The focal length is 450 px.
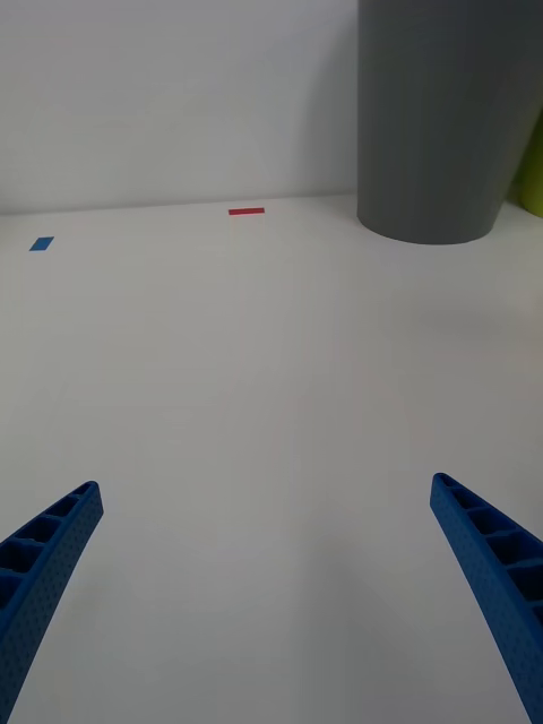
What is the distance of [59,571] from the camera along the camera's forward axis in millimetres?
114

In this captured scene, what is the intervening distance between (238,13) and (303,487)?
1.667ft

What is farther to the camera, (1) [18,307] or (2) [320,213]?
(2) [320,213]

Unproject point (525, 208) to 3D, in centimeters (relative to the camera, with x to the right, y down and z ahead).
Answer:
(31.7, -19.3, 54.6)

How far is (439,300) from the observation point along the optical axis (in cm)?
38.6

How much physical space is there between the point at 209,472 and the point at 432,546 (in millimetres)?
117

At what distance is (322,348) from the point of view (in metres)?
0.334

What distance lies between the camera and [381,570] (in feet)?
0.635

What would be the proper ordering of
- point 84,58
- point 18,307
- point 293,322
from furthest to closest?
point 84,58 → point 18,307 → point 293,322

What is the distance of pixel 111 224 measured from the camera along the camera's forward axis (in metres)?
0.550

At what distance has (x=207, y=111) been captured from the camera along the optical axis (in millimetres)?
533

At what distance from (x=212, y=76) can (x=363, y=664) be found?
22.53 inches

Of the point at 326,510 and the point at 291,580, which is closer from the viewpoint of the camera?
the point at 291,580

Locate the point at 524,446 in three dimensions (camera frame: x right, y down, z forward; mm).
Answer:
(144, 47, 250)

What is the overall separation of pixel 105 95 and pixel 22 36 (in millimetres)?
94

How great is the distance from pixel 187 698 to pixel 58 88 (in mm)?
602

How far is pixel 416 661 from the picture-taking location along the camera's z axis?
164 mm

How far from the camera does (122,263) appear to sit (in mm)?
465

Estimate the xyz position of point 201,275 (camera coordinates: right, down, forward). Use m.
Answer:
(-0.067, -0.087, 0.435)

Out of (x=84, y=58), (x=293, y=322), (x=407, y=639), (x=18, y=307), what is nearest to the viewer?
(x=407, y=639)

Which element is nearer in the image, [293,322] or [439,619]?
[439,619]

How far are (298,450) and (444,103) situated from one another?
0.337 m

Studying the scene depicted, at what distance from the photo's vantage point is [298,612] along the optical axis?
180 mm
